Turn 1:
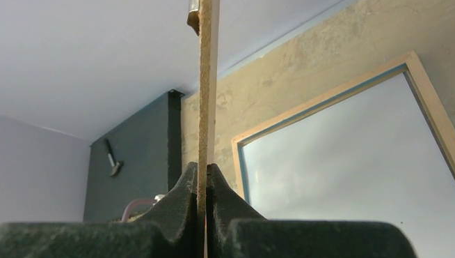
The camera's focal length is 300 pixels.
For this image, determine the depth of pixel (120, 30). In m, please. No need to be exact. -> 0.60
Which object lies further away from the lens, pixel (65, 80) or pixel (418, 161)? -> pixel (65, 80)
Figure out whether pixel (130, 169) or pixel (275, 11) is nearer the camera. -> pixel (275, 11)
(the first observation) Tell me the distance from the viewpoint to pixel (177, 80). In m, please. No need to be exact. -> 0.75
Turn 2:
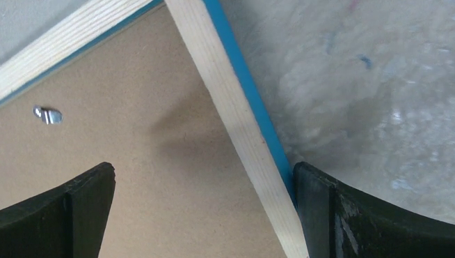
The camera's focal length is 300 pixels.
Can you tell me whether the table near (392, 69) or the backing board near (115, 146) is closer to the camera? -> table
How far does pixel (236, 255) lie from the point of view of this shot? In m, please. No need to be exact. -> 0.18
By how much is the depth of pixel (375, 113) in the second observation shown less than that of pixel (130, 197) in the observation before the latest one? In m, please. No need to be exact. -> 0.63
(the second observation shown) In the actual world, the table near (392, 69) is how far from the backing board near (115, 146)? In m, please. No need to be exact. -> 0.15
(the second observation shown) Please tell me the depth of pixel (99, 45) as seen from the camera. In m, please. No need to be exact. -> 0.15
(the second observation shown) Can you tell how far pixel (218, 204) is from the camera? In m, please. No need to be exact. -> 0.17
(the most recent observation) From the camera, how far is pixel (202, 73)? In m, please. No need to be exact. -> 0.14
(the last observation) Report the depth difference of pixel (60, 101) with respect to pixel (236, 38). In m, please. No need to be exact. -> 0.03
